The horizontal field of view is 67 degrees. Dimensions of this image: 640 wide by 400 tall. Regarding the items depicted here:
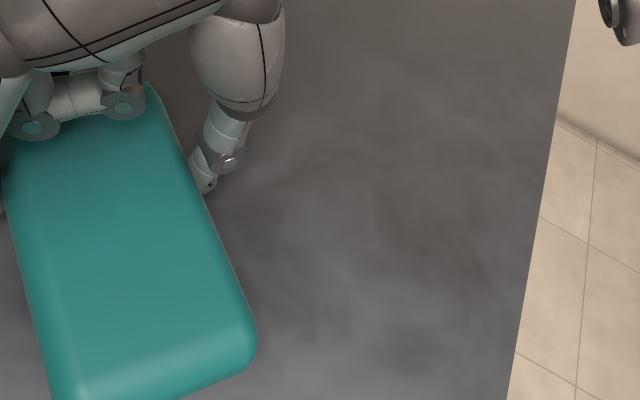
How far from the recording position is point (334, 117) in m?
0.321

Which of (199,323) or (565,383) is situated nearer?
(199,323)

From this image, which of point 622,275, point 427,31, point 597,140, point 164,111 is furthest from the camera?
point 597,140

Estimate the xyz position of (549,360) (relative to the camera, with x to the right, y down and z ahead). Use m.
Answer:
(0.556, 0.389, 1.177)

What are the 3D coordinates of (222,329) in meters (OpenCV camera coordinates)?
(-0.038, 0.051, 0.191)

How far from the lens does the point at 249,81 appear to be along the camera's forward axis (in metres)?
0.164

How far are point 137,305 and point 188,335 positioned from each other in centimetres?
2.2

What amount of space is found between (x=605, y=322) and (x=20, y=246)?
1.443 m

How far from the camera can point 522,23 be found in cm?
46.2

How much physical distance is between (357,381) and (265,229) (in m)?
0.090

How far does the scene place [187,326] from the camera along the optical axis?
0.187 meters

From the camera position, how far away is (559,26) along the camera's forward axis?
48.1 centimetres

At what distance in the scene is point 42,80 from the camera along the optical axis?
174 millimetres

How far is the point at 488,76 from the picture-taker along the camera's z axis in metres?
0.399

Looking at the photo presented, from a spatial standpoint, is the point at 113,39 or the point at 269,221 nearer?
the point at 113,39

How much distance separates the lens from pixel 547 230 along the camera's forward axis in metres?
1.408

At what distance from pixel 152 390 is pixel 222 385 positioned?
44 millimetres

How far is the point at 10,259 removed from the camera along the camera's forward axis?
0.215m

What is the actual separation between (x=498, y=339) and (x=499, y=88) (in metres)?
0.215

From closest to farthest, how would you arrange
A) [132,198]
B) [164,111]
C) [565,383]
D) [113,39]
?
[113,39], [132,198], [164,111], [565,383]

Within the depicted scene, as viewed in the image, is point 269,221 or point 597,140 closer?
point 269,221

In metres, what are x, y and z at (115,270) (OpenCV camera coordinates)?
(-0.079, 0.027, 0.188)

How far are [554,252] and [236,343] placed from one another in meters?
1.370
